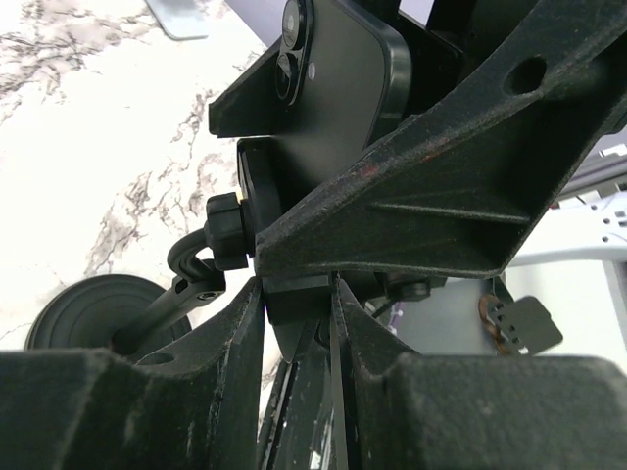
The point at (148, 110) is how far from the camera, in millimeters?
It's about 377 millimeters away.

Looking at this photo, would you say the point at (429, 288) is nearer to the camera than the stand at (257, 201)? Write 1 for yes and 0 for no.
0

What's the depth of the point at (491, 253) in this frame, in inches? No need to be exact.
Estimated at 5 inches.

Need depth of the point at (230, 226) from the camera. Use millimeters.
Its depth is about 130 millimeters.

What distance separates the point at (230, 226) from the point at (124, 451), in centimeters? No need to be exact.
Roughly 9 centimeters.

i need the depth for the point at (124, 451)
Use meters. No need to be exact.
Roughly 0.04 meters.

